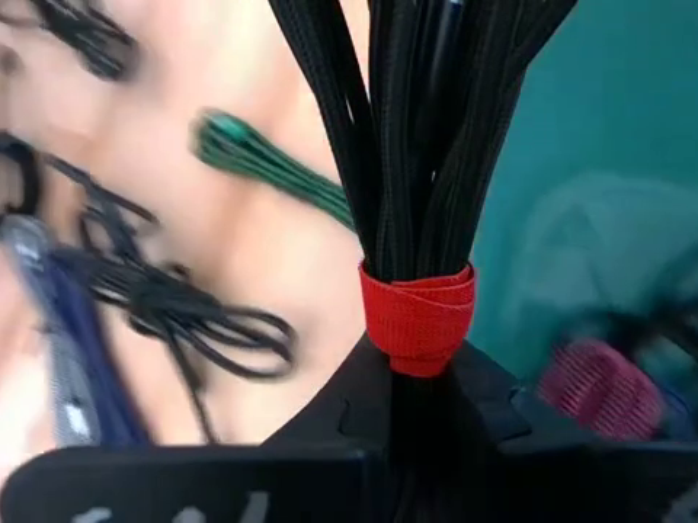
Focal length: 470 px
Depth of point (349, 87) from the viewer?
Close to 3.1 inches.

How far is point (457, 223) from where the picture was taken?
The depth is 3.2 inches.

Looking at this photo, what's the depth of point (35, 199)?
Around 13.1 inches.

What's the distance from my viewpoint to point (534, 138)?
Around 8.7 inches.

I'd like the distance from the camera to point (247, 480).
About 1.4 inches from the camera.

Please tell me the depth of point (687, 275) as seen from the camera.
Looks like 7.5 inches.

Point (495, 257) — depth?
That's 8.6 inches.

Estimate the real-world distance between point (35, 199) and point (349, 87).
Roughly 13.2 inches in a straight line.

